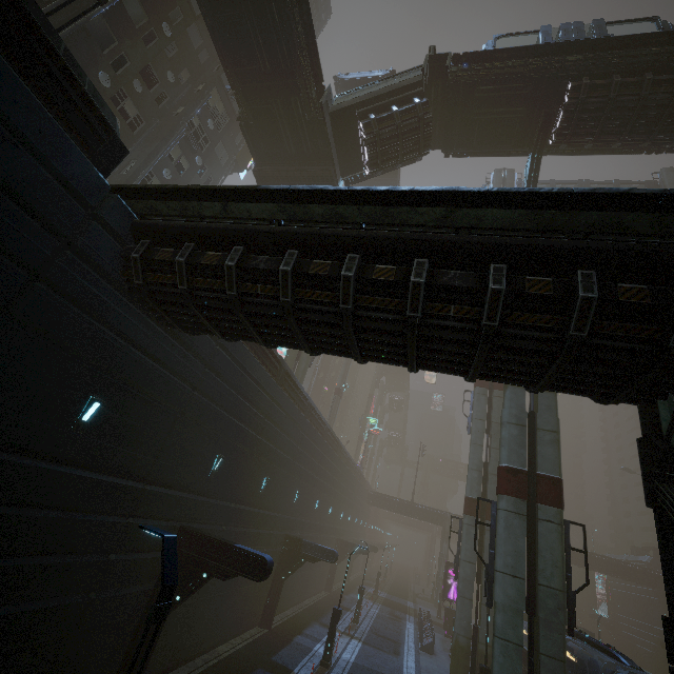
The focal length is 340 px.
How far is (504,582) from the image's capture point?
38.0 feet

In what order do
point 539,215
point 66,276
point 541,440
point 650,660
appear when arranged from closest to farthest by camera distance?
point 539,215 → point 66,276 → point 541,440 → point 650,660

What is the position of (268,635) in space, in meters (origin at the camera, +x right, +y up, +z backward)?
(-3.92, -16.96, -19.14)

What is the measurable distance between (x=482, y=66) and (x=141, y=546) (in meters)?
26.6

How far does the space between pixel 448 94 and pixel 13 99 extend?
20647 mm

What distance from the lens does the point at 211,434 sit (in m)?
13.4

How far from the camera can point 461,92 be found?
63.1ft

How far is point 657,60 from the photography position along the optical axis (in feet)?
52.6

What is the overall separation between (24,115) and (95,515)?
30.4 feet

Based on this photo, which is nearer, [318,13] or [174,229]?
[174,229]

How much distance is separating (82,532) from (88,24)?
21861 mm

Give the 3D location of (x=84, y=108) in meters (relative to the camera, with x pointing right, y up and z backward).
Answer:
(-5.75, 5.20, -7.68)

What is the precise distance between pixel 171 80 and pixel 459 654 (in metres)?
38.8

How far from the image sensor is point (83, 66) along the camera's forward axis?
16.0 m

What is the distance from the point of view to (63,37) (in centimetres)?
1471

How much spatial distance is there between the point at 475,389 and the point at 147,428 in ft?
74.4

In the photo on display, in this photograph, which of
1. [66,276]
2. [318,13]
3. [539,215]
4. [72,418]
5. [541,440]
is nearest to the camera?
[539,215]

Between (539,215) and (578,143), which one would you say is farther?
(578,143)

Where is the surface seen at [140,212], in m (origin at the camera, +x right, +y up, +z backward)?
(-5.20, 3.30, -8.92)

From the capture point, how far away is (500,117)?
19797 millimetres

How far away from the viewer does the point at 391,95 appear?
64.5ft

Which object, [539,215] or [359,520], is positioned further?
[359,520]

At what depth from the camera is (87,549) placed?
8.77 m
